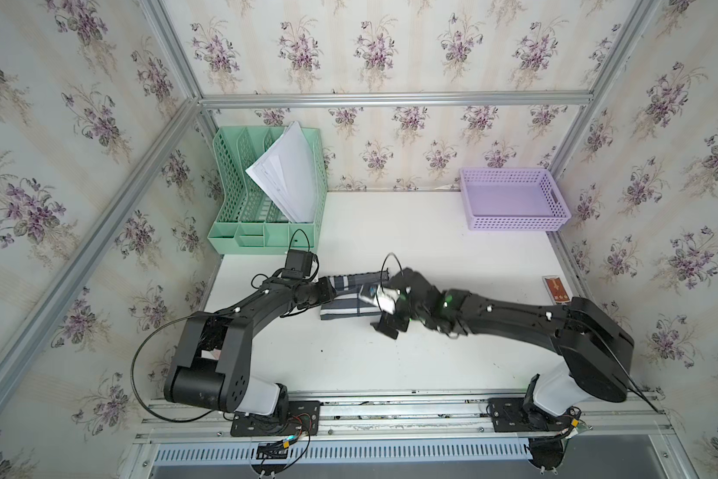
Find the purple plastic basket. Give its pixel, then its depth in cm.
(494, 198), 123.5 cm
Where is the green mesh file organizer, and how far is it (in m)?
(250, 220), 1.101 m
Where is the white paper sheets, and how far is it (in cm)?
(284, 170), 97.0 cm
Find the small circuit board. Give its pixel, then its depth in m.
(275, 450), 0.728 m
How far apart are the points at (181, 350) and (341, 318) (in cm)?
48.4
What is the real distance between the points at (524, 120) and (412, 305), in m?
0.78
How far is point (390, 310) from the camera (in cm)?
72.5
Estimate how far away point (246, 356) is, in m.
0.47
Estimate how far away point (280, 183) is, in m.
0.97
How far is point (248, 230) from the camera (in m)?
1.05
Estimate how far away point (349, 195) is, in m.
1.26
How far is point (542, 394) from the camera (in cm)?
60.9
